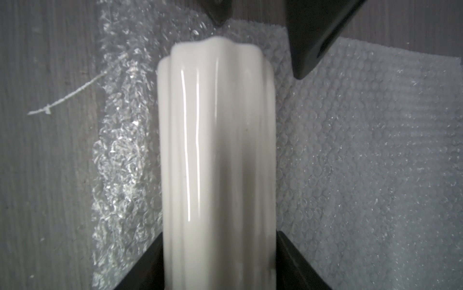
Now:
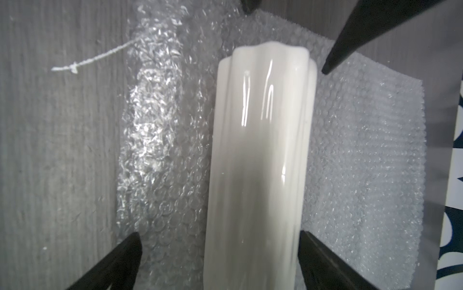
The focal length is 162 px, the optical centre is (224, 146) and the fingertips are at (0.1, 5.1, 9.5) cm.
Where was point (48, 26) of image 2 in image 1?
[23, 77]
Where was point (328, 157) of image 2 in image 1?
[332, 165]
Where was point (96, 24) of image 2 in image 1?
[64, 66]
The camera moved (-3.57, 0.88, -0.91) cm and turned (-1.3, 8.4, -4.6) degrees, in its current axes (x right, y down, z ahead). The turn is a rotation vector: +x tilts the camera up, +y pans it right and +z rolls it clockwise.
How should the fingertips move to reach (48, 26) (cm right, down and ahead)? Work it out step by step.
In image 1: (23, 77)
Lens distortion: small
With the camera's turn undone = (23, 77) rotated by (1.3, -8.4, 4.6) degrees = (-46, 35)
Shift in x = -46 − 48 = -94 px
Pixels from centre = -46 − 224 = -270 px
Depth = (focal length × move right − pixels from centre × move ahead) / shift = (162 × (-3.57) − (-270) × (-0.91)) / (-94) = (-578.34 − 245.7) / (-94) = -824.04 / (-94) = 8.8 cm
Right of the camera ≈ -9.6 cm
Down from the camera ≈ -6.0 cm
From the fingertips = (right, down, depth) − fingertips = (-9.6, -6.0, 8.8) − (0.1, 5.1, 9.5) = (-9.7, -11.1, -0.7) cm
Would closing now pinch that exact spot? no
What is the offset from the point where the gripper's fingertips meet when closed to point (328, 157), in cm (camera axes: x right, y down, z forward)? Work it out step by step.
In image 1: (332, 165)
Lens distortion: small
With the camera's turn undone = (332, 165) rotated by (1.3, -8.4, 4.6) degrees = (299, 167)
Shift in x = 299 − 328 = -29 px
Pixels from centre = 299 − 224 = 75 px
Depth = (focal length × move right − pixels from centre × move ahead) / shift = (162 × (-3.57) − 75 × (-0.91)) / (-29) = (-578.34 − (-68.25)) / (-29) = -510.09 / (-29) = 17.6 cm
Right of the camera = (x − centre x) × depth / focal length = (328 − 224) × 17.6 / 162 = 11.3 cm
Down from the camera = (y − centre y) × depth / focal length = (157 − 146) × 17.6 / 162 = 1.2 cm
From the fingertips = (right, down, depth) − fingertips = (11.3, 1.2, 17.6) − (0.1, 5.1, 9.5) = (11.2, -3.9, 8.1) cm
Would closing now pinch that exact spot? no
